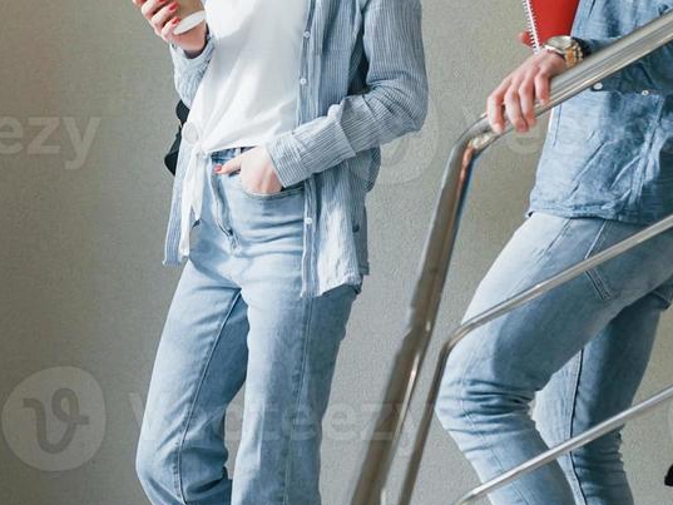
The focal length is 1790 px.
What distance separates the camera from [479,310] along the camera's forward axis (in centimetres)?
233

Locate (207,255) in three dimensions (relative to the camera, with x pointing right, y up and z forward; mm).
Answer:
(-193, -4, 2668)

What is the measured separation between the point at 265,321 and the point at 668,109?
67 cm

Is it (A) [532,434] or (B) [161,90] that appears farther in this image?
(B) [161,90]

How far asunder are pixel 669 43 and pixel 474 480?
1.34 metres

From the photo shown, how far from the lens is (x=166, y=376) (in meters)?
2.70

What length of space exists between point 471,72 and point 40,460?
112 cm

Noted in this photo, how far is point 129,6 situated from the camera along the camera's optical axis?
338cm

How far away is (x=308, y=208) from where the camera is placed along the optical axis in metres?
2.57

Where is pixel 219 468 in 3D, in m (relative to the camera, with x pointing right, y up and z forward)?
(-0.18, -0.33, 2.71)

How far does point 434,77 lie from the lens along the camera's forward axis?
129 inches

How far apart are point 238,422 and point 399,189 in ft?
1.76

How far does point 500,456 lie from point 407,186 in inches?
42.6

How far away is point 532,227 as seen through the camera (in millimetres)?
2329

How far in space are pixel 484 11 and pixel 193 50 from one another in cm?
77

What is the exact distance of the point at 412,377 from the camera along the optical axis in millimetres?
1597

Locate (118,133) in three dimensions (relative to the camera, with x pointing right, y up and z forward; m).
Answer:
(-0.42, 0.23, 3.41)

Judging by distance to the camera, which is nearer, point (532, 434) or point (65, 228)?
point (532, 434)

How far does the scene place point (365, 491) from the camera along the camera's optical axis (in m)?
1.44

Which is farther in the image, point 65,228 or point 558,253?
point 65,228

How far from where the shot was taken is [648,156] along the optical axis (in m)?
2.23
